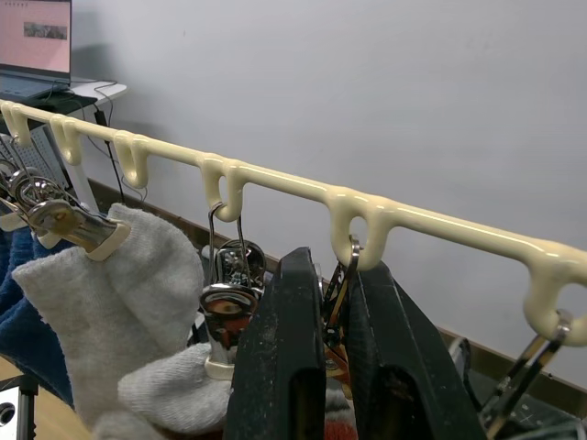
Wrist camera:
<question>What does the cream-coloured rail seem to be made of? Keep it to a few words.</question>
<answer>Smooth plastic, or plastic-coated</answer>
<question>Which is nearer to the camera, would you say: the point at <356, 248> or the point at <471, 58>?</question>
<answer>Pretty sure it's the point at <356, 248>.</answer>
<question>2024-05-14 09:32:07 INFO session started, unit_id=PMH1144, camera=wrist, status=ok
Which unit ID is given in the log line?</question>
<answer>The unit ID in the log line is PMH1144.</answer>
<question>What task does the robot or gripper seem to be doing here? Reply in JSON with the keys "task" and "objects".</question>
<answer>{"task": "handling clips on a hanging rack, either hanging up or taking down socks", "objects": ["metal clips", "socks", "cream-coloured rail"]}</answer>
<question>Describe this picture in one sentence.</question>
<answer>A dark gripper reaches up to a metal clip on a cream-coloured rail with hooks, where grey and blue socks hang in front of a plain pale wall, with an open laptop in the background.</answer>
